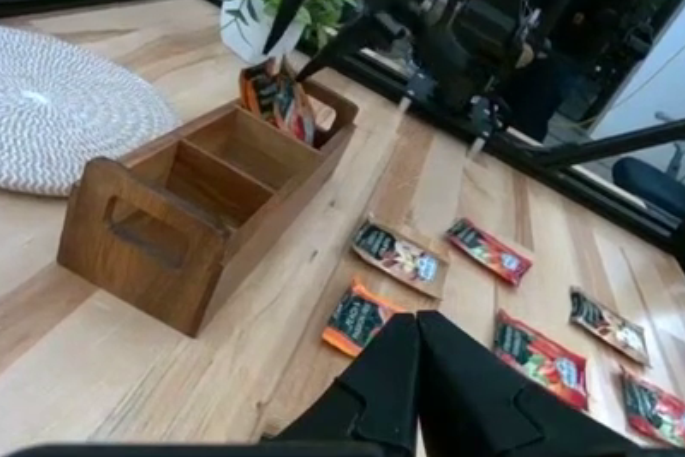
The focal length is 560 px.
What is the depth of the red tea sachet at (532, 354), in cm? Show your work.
Real size ~ 7.5 cm
Endpoints: (495, 333), (587, 387)
Apparent size = sqrt((587 - 495)**2 + (387 - 333)**2) = 107 px
Distance = focal length * real size / apparent size = 560 * 7.5 / 107 = 39.3 cm
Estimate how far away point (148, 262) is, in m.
0.259
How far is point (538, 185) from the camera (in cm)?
72.9
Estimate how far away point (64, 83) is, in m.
0.388
